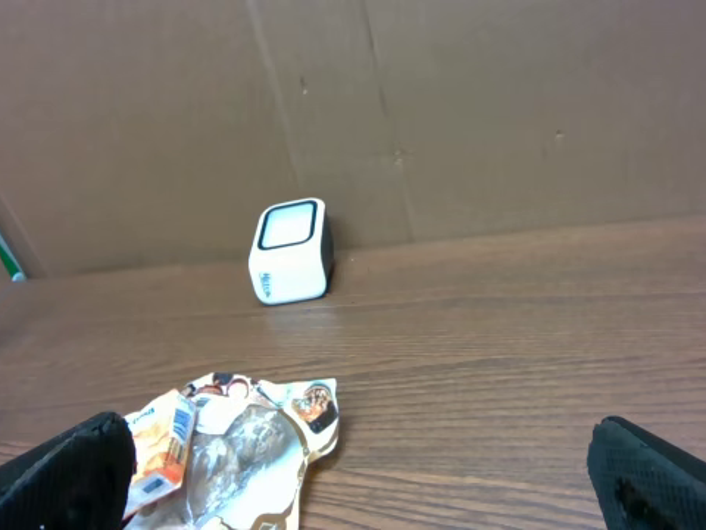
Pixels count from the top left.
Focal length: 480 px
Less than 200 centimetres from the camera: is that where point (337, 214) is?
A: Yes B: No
A
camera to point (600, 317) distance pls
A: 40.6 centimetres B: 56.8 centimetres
A
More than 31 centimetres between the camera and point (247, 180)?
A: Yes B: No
A
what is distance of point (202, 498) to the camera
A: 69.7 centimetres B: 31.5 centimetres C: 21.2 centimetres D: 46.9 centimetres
B
